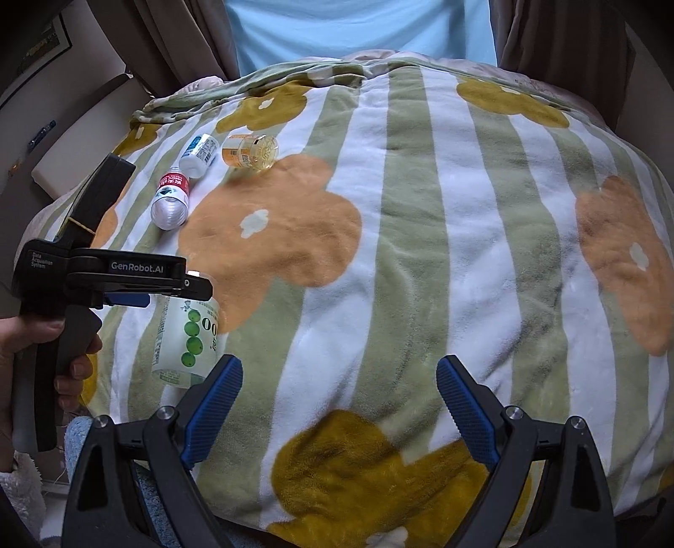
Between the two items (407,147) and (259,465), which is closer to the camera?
(259,465)

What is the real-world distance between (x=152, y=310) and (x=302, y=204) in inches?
9.74

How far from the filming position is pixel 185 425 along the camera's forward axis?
65mm

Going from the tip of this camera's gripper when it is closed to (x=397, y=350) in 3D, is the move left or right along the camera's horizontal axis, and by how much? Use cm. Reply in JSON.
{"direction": "right", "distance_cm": 4.6}

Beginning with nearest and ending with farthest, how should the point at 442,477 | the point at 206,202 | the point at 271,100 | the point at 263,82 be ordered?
1. the point at 442,477
2. the point at 206,202
3. the point at 271,100
4. the point at 263,82

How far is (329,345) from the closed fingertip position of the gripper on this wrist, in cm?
8.9

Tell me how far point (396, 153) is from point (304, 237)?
0.196 m

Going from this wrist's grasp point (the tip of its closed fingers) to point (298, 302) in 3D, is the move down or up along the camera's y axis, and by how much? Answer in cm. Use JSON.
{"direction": "up", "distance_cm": 2.2}

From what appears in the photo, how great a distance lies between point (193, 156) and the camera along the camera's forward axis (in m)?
0.380

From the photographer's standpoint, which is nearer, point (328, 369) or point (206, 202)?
point (328, 369)

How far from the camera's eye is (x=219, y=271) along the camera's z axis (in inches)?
11.29

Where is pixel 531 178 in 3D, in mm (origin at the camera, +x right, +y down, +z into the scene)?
(271, -154, 262)

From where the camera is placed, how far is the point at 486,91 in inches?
13.06

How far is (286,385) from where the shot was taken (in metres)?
0.205

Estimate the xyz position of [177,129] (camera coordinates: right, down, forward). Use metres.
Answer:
(-0.490, -0.488, 0.568)

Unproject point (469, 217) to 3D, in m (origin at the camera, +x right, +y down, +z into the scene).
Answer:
(0.149, -0.080, 0.258)

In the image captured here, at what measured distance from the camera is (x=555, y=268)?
206 millimetres

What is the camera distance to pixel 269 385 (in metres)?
0.209

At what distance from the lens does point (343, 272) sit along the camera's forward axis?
0.816 ft

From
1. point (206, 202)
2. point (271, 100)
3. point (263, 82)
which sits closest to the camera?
point (206, 202)

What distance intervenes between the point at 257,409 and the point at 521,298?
0.855 feet

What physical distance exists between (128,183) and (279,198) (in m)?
0.510

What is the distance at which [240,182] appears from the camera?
37.6 centimetres

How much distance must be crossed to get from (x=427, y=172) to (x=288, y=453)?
35.4cm

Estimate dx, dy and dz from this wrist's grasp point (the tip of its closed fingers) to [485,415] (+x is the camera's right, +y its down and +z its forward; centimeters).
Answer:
(5.0, 0.7, -5.9)

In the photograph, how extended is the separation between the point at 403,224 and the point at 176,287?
22.4cm

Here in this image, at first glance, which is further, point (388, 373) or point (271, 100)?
point (271, 100)
